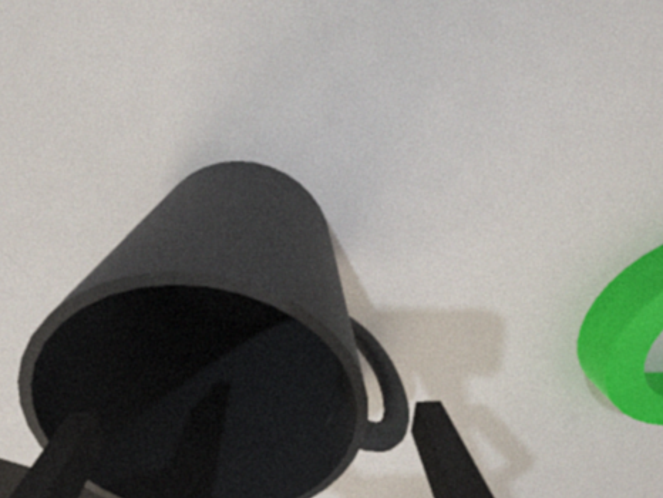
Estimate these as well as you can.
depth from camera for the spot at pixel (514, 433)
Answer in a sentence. The distance between the lens and the spot at pixel (514, 433) is 10.4 in.
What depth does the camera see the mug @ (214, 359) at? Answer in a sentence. The photo places the mug @ (214, 359) at a depth of 6.8 in.
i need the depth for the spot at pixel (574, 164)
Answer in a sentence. Measured from the camera, the spot at pixel (574, 164) is 7.6 in away.
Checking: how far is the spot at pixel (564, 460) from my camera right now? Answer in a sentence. Seen from the camera, the spot at pixel (564, 460) lies at a depth of 11.1 in.
